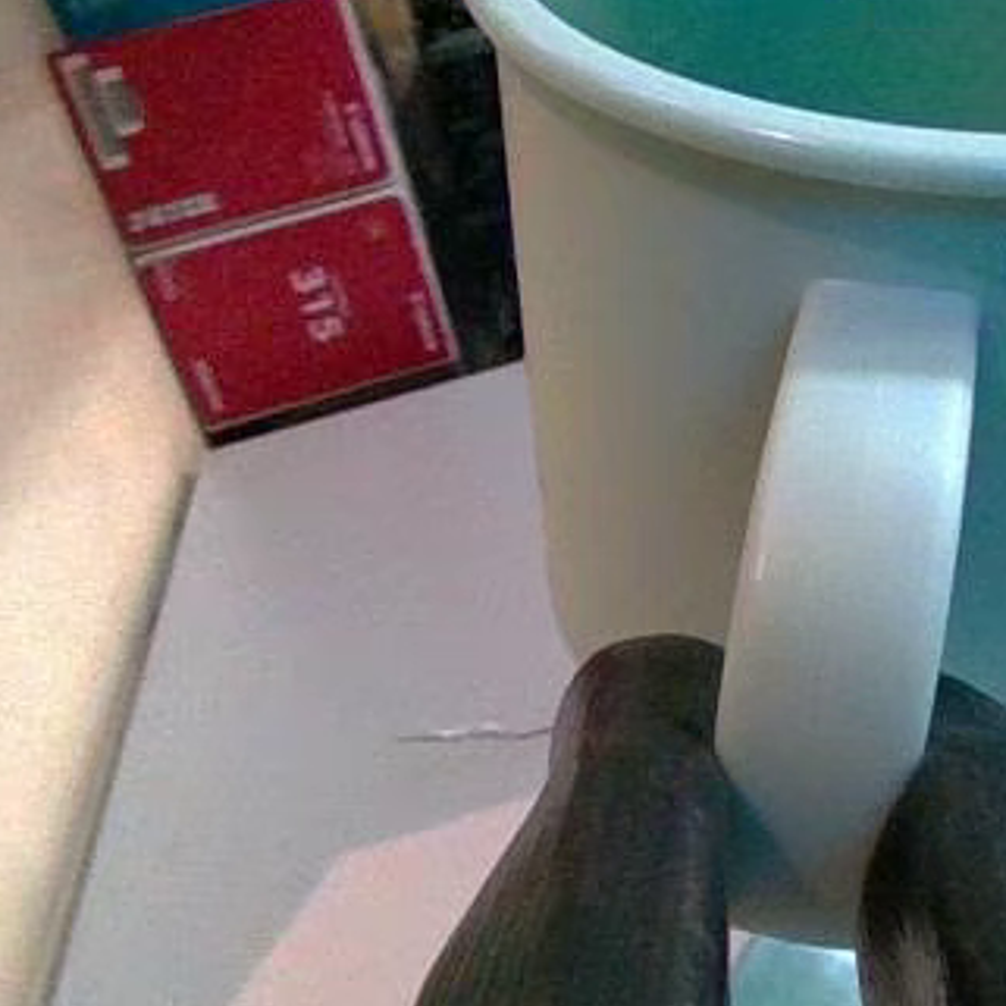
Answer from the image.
[request] Tell me the move, in the camera's own directions (left/right, up/down, forward/back), that brings the cup located at (948,158) to where the handle located at (850,540) is. In cm, please.
[reply] left 0.6 centimeters; down 2.4 centimeters; back 0.3 centimeters
[request] Do you think the handle is narrow enough for the gripper fingers if they open to 2.4 centimeters? Yes or no?
[reply] yes
